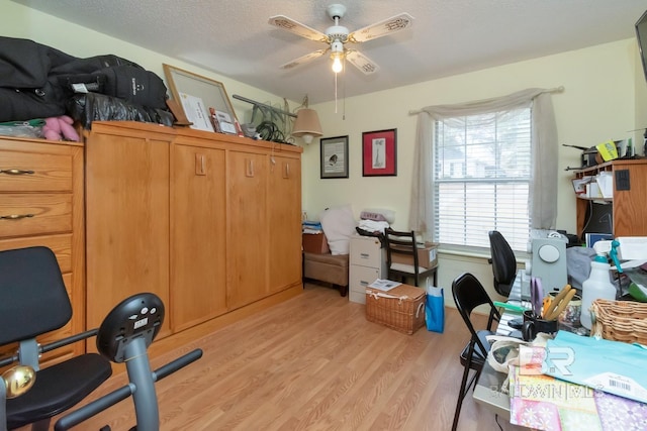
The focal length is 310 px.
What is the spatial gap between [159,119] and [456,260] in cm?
313

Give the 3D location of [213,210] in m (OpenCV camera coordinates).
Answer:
(-0.97, -0.04, 2.74)

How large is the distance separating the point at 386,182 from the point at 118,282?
288cm

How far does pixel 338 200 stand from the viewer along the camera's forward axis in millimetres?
4215

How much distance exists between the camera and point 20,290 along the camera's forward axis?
144 centimetres

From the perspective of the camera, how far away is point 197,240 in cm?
262

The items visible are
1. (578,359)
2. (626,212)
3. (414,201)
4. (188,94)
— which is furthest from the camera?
(414,201)

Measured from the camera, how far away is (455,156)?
11.0 feet

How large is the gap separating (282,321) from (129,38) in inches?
109

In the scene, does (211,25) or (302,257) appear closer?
(211,25)

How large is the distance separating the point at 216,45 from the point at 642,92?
338 centimetres

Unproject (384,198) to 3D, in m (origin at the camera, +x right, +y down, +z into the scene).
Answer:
(0.75, -0.21, 3.84)

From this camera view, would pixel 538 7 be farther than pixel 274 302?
No

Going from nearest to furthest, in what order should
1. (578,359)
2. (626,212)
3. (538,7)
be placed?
(578,359) < (626,212) < (538,7)

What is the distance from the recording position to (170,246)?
2.44 m

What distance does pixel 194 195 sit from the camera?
2.59 m

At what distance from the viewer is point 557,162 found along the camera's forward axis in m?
2.78

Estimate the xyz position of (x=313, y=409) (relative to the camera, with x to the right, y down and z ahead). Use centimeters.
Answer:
(-6, 113, 182)

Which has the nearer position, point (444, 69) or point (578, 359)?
point (578, 359)

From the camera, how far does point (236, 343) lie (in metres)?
2.58

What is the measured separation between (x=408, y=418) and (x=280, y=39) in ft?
9.16

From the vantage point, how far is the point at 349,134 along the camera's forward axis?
13.4 ft

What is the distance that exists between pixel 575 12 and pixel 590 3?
107 millimetres
